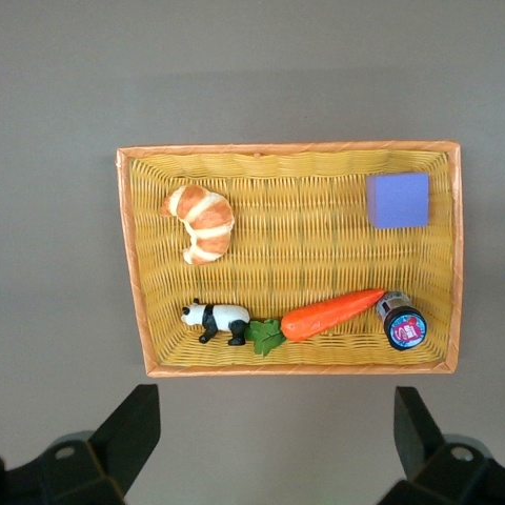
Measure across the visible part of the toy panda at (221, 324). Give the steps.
Physical size ~ 8.7 cm
Endpoints: (181, 318), (245, 328)
Size in pixels = sqrt((245 - 181)**2 + (328 - 318)**2) = 65 px
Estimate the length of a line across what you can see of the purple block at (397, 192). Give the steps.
Physical size ~ 6.1 cm
Endpoints: (397, 174), (397, 227)
Size in pixels = 227 - 174 = 53 px
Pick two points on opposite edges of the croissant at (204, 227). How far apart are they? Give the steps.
Physical size ~ 9.5 cm
Endpoints: (183, 186), (219, 255)
Size in pixels = sqrt((219 - 183)**2 + (255 - 186)**2) = 78 px
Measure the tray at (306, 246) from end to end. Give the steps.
Physical size ~ 39.6 cm
Endpoints: (128, 262), (462, 255)
Size in pixels = sqrt((462 - 128)**2 + (262 - 255)**2) = 334 px
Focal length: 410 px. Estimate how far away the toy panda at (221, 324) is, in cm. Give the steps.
Depth = focal length * physical size / size in pixels = 410 * 8.7 / 65 = 54.9 cm
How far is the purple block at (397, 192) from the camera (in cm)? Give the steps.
Depth = focal length * physical size / size in pixels = 410 * 6.1 / 53 = 47.2 cm
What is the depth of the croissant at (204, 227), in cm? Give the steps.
Depth = focal length * physical size / size in pixels = 410 * 9.5 / 78 = 49.9 cm
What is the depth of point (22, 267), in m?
0.554
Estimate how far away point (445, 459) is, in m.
0.105
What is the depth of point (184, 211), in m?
0.493
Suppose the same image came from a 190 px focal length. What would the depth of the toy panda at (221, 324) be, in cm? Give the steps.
Depth = focal length * physical size / size in pixels = 190 * 8.7 / 65 = 25.4 cm
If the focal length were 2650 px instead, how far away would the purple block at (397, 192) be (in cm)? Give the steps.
Depth = focal length * physical size / size in pixels = 2650 * 6.1 / 53 = 305.0 cm
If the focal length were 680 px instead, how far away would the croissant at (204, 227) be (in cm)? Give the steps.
Depth = focal length * physical size / size in pixels = 680 * 9.5 / 78 = 82.8 cm
